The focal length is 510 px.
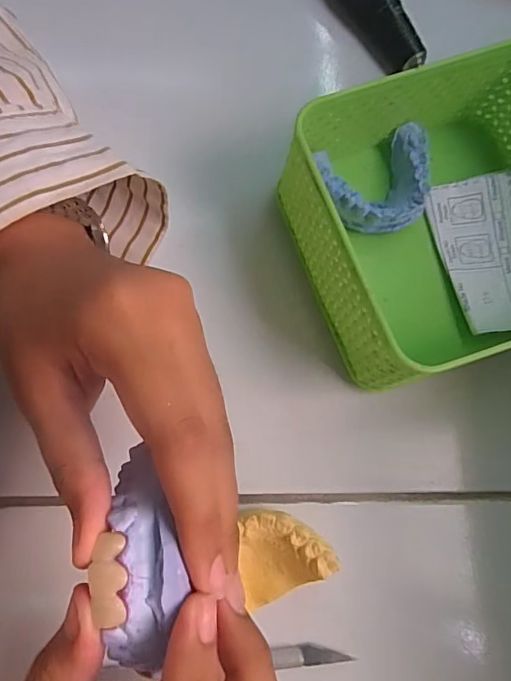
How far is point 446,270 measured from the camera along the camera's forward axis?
275 millimetres

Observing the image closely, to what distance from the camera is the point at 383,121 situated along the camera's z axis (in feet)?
0.891

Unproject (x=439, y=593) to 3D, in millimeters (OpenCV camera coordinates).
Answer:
(104, 152, 314)

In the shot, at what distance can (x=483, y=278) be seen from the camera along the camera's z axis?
0.277 metres

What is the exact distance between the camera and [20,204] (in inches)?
7.14

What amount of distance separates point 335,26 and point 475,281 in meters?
0.187

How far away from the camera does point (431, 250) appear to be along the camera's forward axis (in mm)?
278

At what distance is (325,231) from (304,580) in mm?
158

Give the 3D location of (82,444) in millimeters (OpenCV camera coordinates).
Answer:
(-53, 32, 144)

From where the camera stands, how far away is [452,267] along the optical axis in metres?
0.276

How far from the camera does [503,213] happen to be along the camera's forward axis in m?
0.283

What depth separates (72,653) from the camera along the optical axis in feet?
0.407

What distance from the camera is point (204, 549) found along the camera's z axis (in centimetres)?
13.1

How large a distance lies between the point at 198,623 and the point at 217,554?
0.056 ft

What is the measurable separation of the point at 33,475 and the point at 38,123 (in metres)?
0.164

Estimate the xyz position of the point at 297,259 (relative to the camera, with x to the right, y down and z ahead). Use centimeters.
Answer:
(1.8, -4.1, 27.8)
